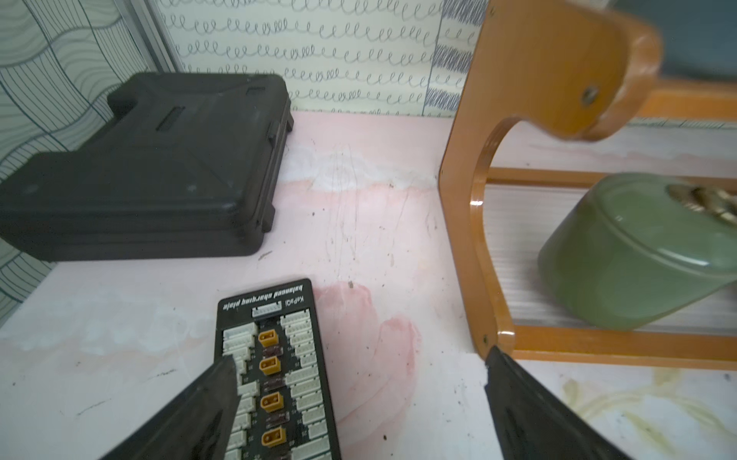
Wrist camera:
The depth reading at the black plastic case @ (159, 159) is 21.1 cm.
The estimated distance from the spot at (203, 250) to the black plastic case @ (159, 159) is 7.8 cm.
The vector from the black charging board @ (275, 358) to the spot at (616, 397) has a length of 22.4 cm.
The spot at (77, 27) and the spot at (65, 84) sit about 6.5 cm from each other.
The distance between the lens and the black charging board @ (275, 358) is 16.0 cm.
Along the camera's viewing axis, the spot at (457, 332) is 19.4 cm out.
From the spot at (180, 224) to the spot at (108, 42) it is 29.3 cm.
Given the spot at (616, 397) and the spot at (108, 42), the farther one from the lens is the spot at (108, 42).
